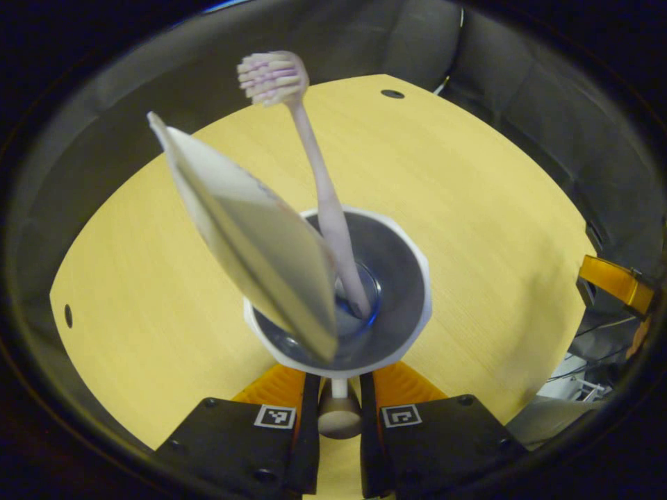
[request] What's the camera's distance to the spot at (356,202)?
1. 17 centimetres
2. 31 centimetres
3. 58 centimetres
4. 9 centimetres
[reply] 2. 31 centimetres
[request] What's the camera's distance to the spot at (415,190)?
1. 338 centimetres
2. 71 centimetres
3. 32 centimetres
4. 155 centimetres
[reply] 3. 32 centimetres
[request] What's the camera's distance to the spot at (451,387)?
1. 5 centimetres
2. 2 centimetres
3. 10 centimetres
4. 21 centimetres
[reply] 4. 21 centimetres
